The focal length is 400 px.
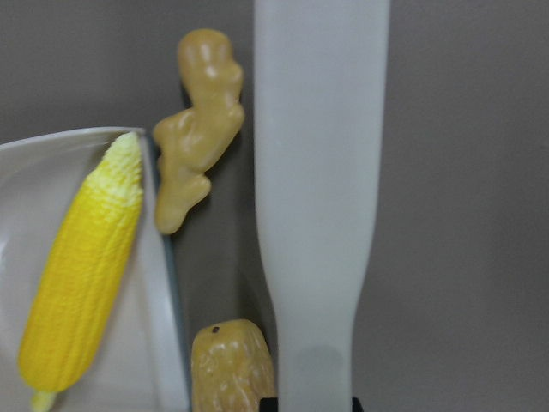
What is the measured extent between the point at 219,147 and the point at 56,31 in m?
0.144

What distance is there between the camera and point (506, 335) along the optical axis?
0.281 m

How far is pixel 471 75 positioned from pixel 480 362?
201mm

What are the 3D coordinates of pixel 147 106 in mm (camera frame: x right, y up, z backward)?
(-90, 69, -278)

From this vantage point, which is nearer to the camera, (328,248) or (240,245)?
(328,248)

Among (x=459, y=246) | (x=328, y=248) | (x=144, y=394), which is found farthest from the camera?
(x=144, y=394)

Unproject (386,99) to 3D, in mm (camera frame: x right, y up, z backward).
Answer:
(74, 70, -264)

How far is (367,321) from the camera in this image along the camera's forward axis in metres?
0.288

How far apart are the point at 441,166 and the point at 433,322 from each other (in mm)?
112

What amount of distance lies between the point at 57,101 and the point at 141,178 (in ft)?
0.281

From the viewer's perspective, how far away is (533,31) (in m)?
0.250

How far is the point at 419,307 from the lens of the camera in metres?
0.284

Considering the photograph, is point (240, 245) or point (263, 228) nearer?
point (263, 228)

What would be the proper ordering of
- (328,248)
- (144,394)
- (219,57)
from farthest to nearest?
(144,394) → (219,57) → (328,248)

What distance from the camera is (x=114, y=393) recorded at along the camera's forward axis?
307 millimetres

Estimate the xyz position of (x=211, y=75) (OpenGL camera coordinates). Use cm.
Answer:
(-4.0, 8.0, -24.5)

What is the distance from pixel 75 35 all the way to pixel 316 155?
0.805 ft

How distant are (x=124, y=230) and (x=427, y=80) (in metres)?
0.220

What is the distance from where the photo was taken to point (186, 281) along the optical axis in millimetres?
295

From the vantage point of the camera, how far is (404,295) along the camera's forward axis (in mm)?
283

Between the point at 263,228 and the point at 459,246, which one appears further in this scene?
the point at 459,246

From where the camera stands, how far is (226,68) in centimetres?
24.4

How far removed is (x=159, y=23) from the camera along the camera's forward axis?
26.9 cm
